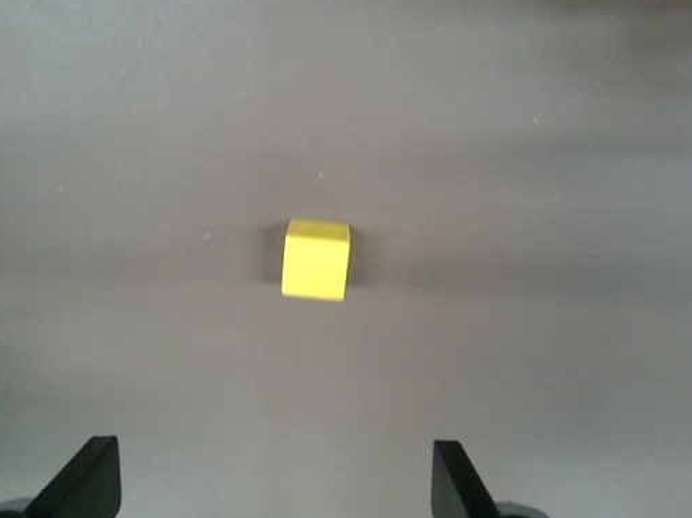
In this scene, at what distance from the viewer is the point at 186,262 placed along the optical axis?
46.9 cm

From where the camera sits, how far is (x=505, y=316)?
0.490 m

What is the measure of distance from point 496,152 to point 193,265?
0.276 meters

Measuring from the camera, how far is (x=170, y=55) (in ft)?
1.336

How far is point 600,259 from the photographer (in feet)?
1.546

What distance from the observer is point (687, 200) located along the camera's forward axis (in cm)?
45.3

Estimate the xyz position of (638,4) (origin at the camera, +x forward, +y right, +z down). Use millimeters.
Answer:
(400, 214, -187)

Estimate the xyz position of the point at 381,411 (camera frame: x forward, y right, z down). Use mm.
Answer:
(526, 34, 150)

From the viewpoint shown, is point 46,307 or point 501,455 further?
point 501,455

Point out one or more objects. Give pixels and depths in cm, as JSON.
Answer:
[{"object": "yellow block", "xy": [316, 259], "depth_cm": 41.8}]

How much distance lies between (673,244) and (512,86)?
0.199m

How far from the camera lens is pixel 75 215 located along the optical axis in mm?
452

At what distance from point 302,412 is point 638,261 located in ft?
1.104

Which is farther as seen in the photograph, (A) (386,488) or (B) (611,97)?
(A) (386,488)

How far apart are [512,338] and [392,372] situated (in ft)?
0.377

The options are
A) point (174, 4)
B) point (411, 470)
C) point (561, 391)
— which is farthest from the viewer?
point (411, 470)

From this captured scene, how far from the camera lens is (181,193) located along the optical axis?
17.59 inches

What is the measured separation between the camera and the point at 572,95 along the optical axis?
42.3 cm
